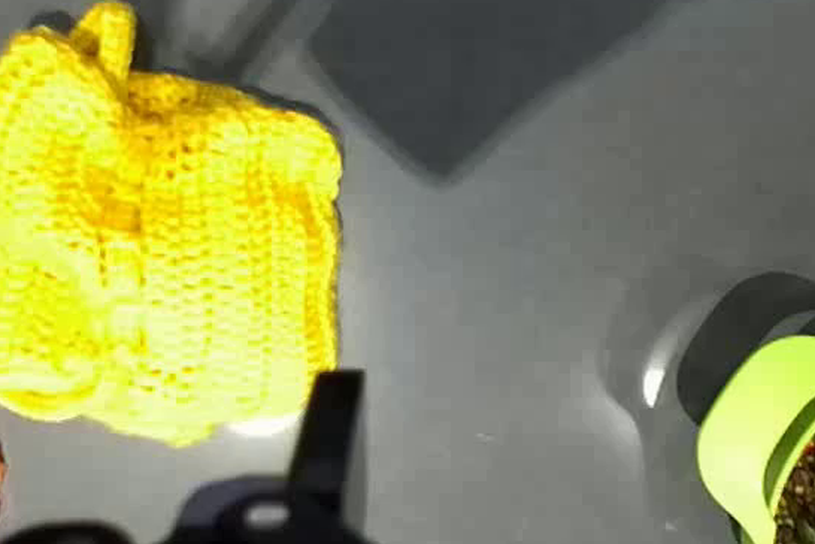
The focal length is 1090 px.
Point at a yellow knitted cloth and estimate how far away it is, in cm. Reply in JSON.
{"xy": [147, 187], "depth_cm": 47.3}
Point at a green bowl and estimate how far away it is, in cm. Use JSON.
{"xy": [803, 374], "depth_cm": 47.0}
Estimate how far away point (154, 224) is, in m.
0.461
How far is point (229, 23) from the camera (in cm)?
49.0
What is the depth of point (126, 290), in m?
0.457
